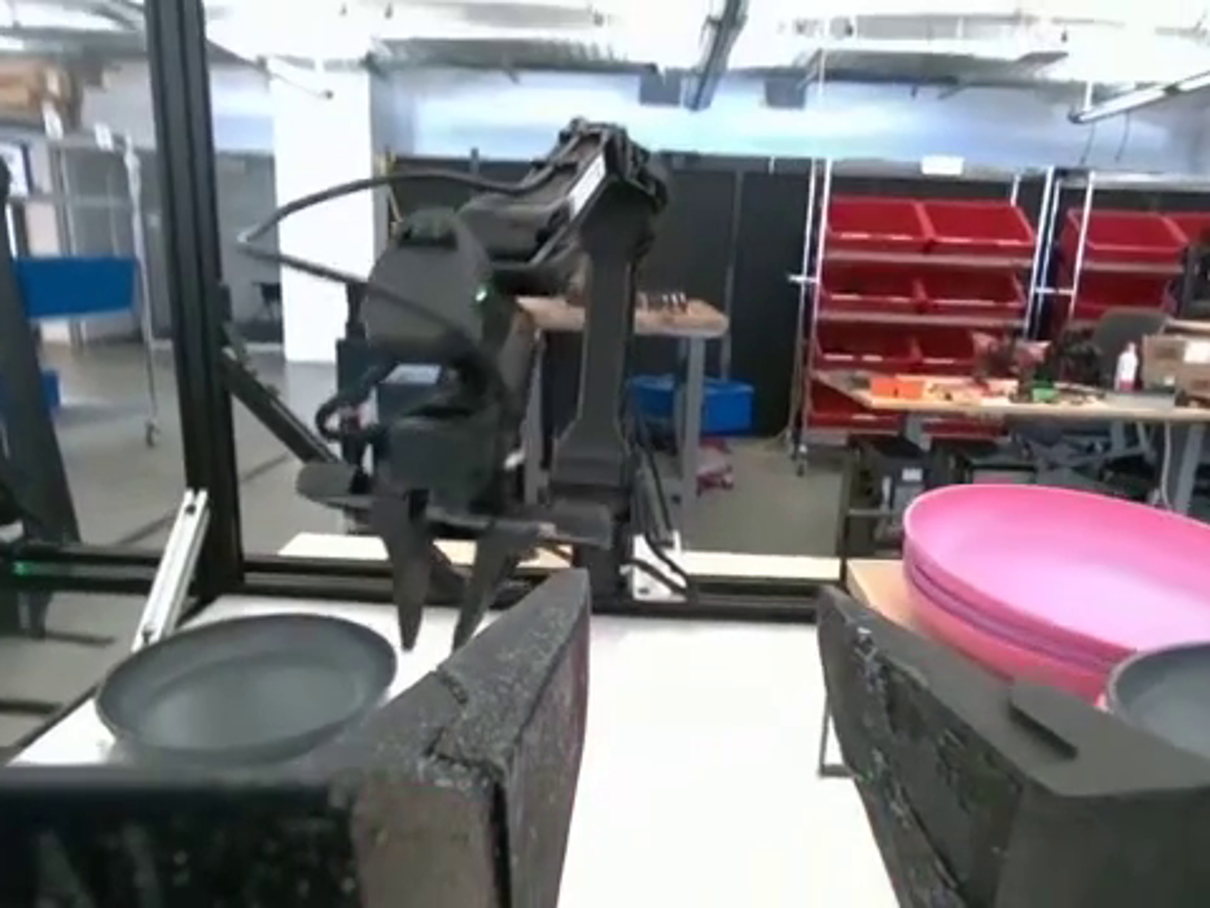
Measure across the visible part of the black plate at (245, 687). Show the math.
Physical span ≈ 19.0 cm
Opposite edges: (102, 688), (389, 688)
Span in pixels = 389 − 102 = 287 px
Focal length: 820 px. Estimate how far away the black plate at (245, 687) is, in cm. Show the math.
Depth = focal length × physical span / span in pixels = 820 × 19.0 / 287 = 54.3 cm
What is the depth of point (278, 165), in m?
4.864
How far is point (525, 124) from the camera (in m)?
4.930
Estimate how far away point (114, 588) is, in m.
0.780
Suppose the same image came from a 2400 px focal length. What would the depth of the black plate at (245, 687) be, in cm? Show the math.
Depth = focal length × physical span / span in pixels = 2400 × 19.0 / 287 = 158.9 cm
